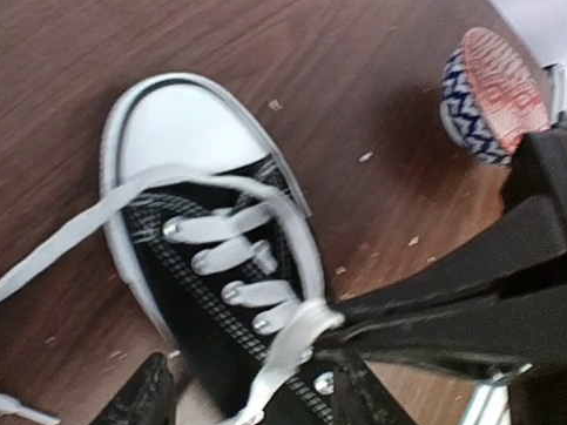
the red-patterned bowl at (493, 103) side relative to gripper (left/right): right
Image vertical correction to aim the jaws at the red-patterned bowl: up
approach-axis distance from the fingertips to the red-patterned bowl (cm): 24
